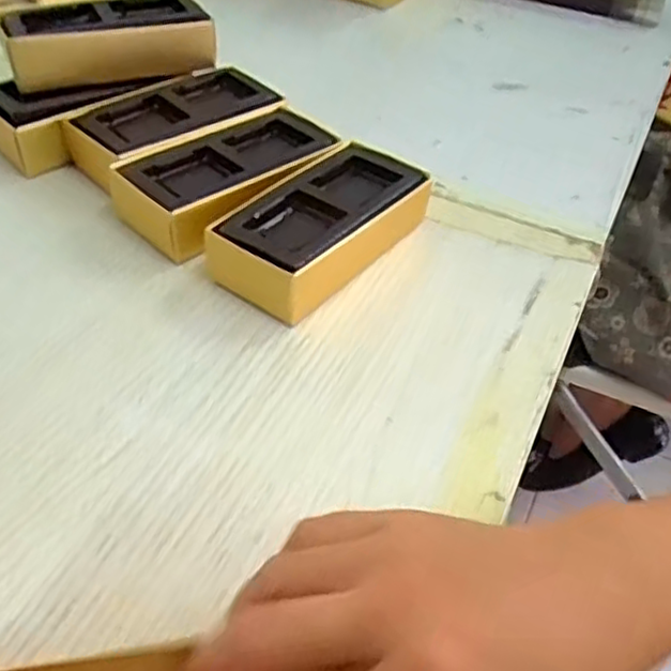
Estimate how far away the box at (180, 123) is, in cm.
44.1
